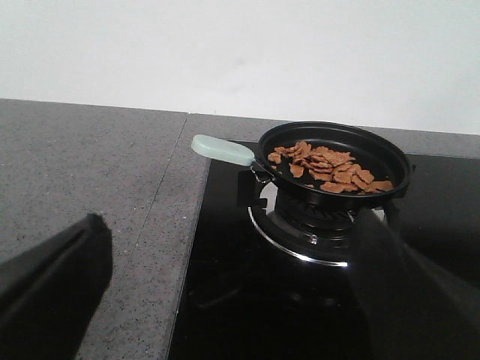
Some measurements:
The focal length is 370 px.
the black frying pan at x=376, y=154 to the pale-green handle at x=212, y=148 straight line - 22cm
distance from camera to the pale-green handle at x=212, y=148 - 34cm
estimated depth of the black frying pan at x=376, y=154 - 45cm
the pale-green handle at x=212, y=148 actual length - 6cm
